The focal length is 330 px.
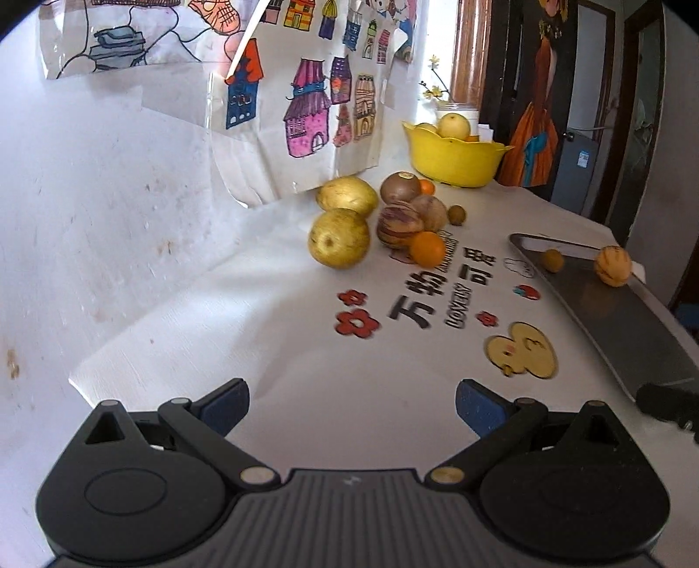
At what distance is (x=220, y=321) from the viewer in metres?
0.209

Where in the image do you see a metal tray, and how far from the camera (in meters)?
(621, 315), 0.262 meters

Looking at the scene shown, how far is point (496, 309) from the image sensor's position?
256 millimetres

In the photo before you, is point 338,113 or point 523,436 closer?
point 523,436

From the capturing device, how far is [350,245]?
24.8 cm

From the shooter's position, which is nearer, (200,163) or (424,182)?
(200,163)

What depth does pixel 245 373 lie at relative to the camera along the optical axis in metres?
0.178

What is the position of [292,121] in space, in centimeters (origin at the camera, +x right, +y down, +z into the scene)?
(-6.1, -18.4, 28.8)

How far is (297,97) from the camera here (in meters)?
0.275

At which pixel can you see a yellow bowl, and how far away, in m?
(455, 157), 0.502 m

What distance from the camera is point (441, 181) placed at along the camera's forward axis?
21.87 inches

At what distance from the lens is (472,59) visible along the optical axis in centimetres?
51.4

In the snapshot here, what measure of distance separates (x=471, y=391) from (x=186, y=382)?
0.489 feet

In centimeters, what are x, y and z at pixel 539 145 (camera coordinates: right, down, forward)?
(74.3, -63.0, 102.4)

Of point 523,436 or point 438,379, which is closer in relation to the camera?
point 523,436

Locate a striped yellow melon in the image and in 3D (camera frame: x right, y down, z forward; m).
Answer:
(614,265), at (0.313, -0.045, 0.293)

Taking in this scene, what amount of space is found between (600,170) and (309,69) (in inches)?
99.40

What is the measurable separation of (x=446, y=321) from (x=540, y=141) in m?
1.220

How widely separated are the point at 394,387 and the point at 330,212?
149mm

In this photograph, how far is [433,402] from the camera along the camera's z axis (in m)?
0.174
